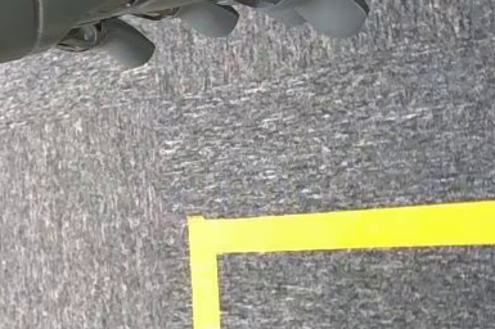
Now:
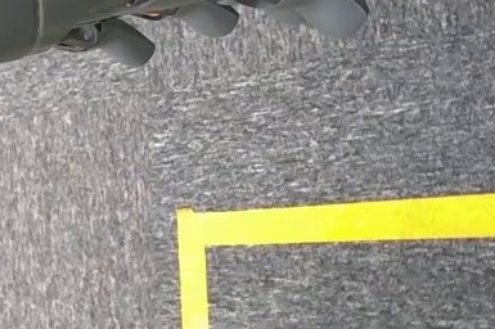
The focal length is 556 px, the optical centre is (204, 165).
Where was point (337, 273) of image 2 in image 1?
[350, 280]
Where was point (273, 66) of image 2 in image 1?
[284, 72]
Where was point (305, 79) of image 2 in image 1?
[316, 84]
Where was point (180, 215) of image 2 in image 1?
[191, 222]
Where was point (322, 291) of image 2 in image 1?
[334, 298]
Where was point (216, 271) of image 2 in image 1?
[228, 279]
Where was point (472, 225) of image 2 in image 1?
[487, 232]
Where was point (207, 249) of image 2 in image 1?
[219, 257]
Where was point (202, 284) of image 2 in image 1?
[214, 292]
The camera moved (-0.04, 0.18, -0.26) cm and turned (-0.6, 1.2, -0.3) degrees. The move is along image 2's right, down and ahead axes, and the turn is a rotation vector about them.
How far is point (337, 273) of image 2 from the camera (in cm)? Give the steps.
Match in image 1: (350, 280)
Lens distortion: small
Corrected for the turn = (350, 280) rotated by (0.6, -1.2, 0.3) degrees = (337, 274)
Shift in y = 274 - 273 = 1 px, too small to triangulate
Depth by eye ≈ 67.2 cm
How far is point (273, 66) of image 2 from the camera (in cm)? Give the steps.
Match in image 1: (284, 72)
Lens distortion: small
Corrected for the turn = (284, 72) rotated by (0.6, -1.2, 0.3) degrees = (273, 67)
Shift in y = 67 - 66 = 1 px, too small to triangulate
Depth by eye ≈ 73.1 cm
